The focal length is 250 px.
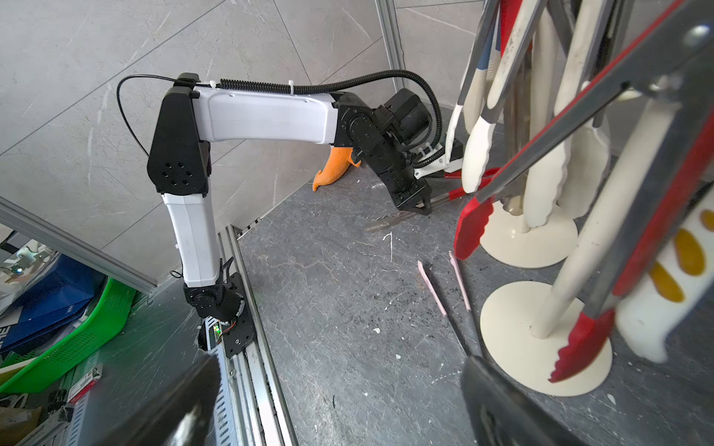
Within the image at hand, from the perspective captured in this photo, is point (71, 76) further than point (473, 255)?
Yes

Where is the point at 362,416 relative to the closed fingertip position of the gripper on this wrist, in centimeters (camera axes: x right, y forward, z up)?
(2.7, 27.3, -21.5)

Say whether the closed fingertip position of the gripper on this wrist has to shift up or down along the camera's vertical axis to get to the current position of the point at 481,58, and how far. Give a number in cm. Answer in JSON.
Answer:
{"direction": "up", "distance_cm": 20.3}

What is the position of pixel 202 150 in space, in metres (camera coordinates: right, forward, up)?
(-0.185, 0.328, 0.089)

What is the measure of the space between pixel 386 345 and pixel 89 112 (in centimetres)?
74.8

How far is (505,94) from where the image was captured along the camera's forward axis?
0.710 feet

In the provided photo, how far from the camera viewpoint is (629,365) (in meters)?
0.293

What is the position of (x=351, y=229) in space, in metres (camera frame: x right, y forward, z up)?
(0.018, 0.589, -0.014)

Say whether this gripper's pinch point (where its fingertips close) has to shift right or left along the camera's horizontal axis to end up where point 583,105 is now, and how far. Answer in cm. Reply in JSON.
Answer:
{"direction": "right", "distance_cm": 10.1}

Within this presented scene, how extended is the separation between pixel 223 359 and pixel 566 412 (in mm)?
562

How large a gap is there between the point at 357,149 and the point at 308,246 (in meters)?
0.298

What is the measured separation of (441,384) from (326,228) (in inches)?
15.14

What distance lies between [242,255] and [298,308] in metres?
0.269

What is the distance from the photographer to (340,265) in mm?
542

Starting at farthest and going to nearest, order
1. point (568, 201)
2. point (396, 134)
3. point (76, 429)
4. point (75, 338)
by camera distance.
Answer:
point (75, 338) > point (76, 429) > point (396, 134) > point (568, 201)

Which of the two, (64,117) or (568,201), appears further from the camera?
(64,117)

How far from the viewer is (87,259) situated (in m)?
0.646

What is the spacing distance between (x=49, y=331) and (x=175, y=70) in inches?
29.37

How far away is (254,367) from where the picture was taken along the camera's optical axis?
48.5 centimetres

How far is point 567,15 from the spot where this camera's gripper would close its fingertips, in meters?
0.271

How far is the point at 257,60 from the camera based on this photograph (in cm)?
63.4

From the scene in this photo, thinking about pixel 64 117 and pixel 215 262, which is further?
pixel 64 117

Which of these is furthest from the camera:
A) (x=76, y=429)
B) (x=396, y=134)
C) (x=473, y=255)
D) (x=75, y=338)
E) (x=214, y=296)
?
(x=75, y=338)

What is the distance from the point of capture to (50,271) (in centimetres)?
61.9

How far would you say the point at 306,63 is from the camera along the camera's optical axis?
27.21 inches

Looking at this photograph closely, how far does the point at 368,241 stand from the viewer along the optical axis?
551 millimetres

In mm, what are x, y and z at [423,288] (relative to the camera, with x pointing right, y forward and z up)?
(140, 441, -108)
